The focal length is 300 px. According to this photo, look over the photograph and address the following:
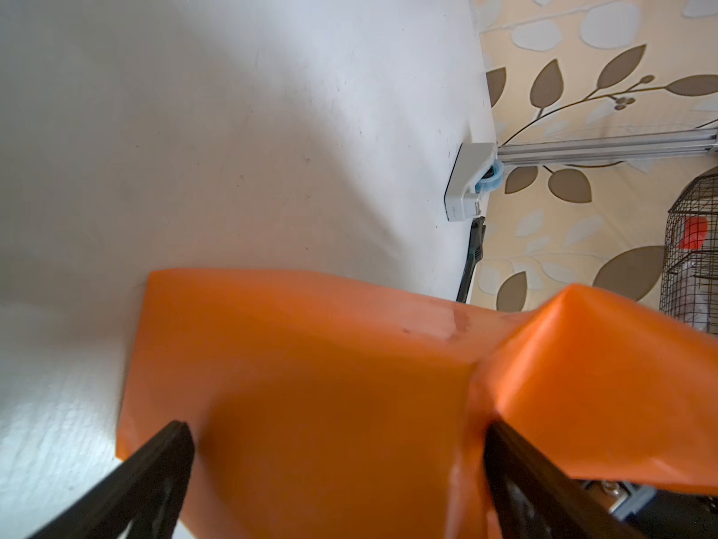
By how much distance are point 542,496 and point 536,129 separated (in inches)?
31.46

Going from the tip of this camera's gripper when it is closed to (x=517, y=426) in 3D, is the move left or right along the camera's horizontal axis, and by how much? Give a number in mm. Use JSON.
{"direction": "right", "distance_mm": 64}

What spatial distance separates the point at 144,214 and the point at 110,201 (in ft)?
0.039

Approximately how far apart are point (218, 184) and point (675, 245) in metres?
0.724

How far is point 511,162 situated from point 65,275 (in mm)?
873

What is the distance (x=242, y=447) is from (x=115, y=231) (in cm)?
8.9

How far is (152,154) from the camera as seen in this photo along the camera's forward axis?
0.116 metres

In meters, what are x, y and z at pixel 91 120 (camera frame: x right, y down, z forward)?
(-0.094, -0.049, 0.099)

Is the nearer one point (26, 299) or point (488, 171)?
point (26, 299)

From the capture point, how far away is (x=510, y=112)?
674 mm

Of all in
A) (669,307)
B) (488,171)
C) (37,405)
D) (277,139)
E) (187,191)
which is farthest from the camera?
(669,307)

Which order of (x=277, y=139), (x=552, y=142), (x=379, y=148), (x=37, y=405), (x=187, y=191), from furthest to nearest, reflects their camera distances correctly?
(x=552, y=142), (x=379, y=148), (x=277, y=139), (x=187, y=191), (x=37, y=405)

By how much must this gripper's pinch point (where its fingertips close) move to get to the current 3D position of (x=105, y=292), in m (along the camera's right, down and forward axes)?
(-0.091, -0.042, 0.013)

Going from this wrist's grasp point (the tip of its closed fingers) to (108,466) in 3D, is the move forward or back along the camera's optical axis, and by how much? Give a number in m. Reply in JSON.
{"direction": "forward", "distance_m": 0.021}

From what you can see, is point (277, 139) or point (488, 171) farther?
point (488, 171)

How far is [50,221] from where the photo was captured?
9.3cm

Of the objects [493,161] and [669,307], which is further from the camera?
[669,307]

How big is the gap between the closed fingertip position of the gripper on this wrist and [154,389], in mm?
73

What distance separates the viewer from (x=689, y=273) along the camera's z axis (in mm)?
500

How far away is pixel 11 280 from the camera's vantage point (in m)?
0.087

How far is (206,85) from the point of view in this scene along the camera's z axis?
131mm

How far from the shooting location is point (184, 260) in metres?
0.133

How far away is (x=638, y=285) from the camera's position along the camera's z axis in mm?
616

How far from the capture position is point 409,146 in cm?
32.3

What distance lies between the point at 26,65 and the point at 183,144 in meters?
0.049

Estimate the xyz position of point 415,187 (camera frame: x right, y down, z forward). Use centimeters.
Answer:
(6.4, -8.7, 34.8)

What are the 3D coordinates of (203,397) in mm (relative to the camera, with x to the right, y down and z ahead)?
(-52, 40, 97)
